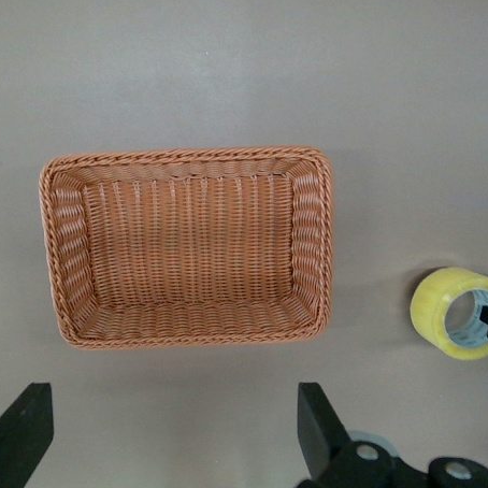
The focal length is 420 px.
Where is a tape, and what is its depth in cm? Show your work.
Pixel: (446, 284)
Endpoints: (438, 347), (480, 275)
Apparent span = √((480 - 438)² + (347 - 275)²) = 83 px
Actual span ≈ 10.8 cm
Depth = focal length × actual span / apparent span = 420 × 10.8 / 83 = 54.7 cm
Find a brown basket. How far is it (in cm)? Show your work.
Pixel: (178, 246)
Endpoints: (47, 252), (330, 241)
Apparent span = √((330 - 47)² + (252 - 241)²) = 283 px
Actual span ≈ 33.8 cm
Depth = focal length × actual span / apparent span = 420 × 33.8 / 283 = 50.2 cm
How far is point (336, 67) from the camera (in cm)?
52.0
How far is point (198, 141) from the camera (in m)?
0.535
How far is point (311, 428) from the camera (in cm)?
13.1
